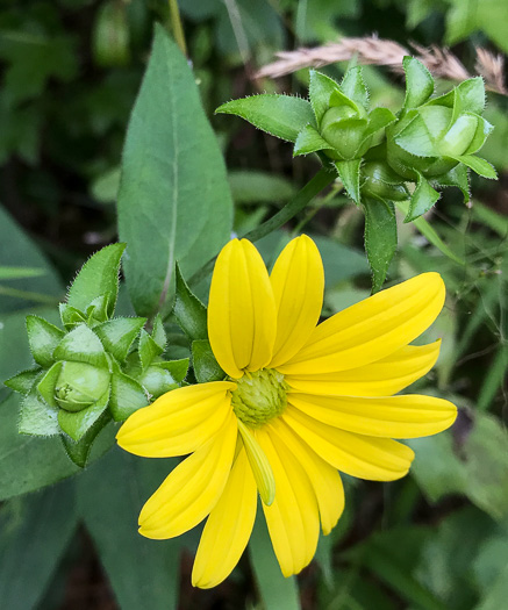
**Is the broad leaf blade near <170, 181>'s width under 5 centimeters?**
Yes

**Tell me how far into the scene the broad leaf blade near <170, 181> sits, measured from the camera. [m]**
0.192

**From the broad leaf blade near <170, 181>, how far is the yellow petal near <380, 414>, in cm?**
6.7

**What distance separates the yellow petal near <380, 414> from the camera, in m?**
0.151

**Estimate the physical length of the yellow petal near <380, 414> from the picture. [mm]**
25

